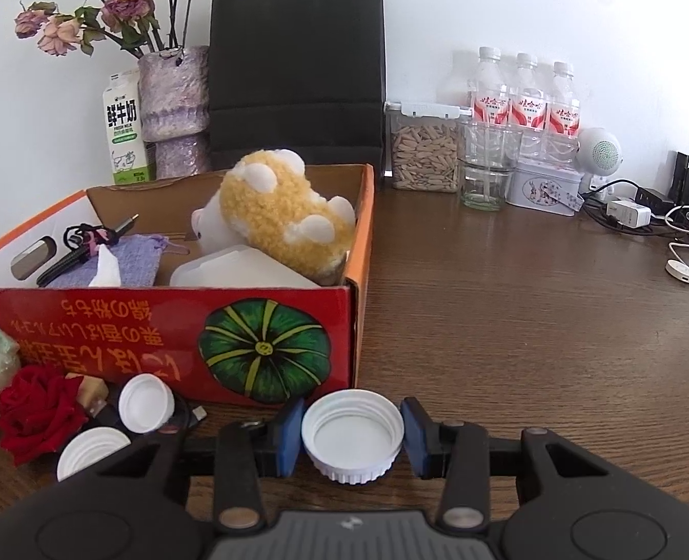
<question>I'd like to know the distance between the black paper bag near (x=296, y=68) and the red cardboard box near (x=121, y=330).
Options: 21.1 centimetres | 44.3 centimetres</question>
<answer>44.3 centimetres</answer>
<question>Give me the range from the camera to the black paper bag near (x=296, y=68).
Options: 46.8 centimetres | 93.6 centimetres</question>
<answer>46.8 centimetres</answer>
<question>Need the closer of the point at (x=499, y=275) and the seed jar near (x=424, y=151) to the camera.
Options: the point at (x=499, y=275) | the seed jar near (x=424, y=151)</question>
<answer>the point at (x=499, y=275)</answer>
<question>Compared with the red cardboard box near (x=121, y=330), is the large white cap near (x=352, y=437) closer to the camera?
Options: Yes | No</question>
<answer>Yes</answer>
<question>distance from camera to the point at (x=325, y=250)?
Options: 24.3 centimetres | 38.2 centimetres</question>
<answer>24.3 centimetres</answer>
